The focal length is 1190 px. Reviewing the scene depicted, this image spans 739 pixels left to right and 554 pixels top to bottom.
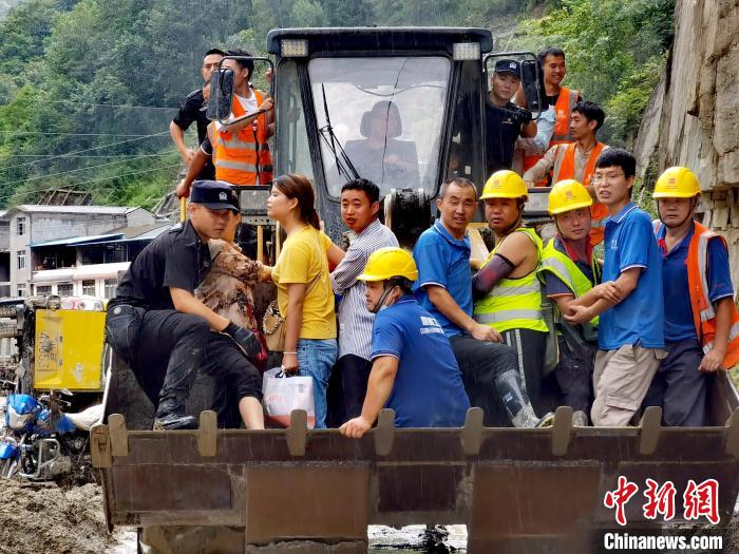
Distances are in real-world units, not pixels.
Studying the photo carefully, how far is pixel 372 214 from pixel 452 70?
2.82 m

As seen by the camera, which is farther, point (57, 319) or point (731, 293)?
point (57, 319)

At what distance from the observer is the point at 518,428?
5.93 m

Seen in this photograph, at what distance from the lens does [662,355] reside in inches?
259

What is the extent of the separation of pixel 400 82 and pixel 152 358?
371 cm

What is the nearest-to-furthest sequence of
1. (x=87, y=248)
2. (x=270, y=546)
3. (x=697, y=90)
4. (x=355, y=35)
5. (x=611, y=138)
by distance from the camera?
(x=270, y=546), (x=355, y=35), (x=697, y=90), (x=611, y=138), (x=87, y=248)

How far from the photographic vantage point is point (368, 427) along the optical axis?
232 inches

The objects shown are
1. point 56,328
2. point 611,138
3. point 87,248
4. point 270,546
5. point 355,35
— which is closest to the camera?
point 270,546

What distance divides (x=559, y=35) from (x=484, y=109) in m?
20.1

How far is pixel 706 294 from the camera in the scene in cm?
666

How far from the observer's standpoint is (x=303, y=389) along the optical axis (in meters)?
6.52

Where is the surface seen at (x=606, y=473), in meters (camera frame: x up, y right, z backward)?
(-1.00, 1.20, -6.03)

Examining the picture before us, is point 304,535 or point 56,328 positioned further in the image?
point 56,328

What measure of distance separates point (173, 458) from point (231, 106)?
12.7 ft

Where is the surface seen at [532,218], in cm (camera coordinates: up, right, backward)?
(44, 123, -894)

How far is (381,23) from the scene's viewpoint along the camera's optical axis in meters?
71.5

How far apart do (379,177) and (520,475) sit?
377 centimetres

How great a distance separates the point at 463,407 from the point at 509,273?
103 cm

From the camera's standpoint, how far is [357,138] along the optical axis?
9.36 metres

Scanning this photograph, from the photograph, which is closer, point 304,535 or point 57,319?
point 304,535

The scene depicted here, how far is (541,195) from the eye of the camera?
8.74m

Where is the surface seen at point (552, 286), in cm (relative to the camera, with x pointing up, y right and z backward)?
(-5, 106, -686)

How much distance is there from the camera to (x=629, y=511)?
6043mm
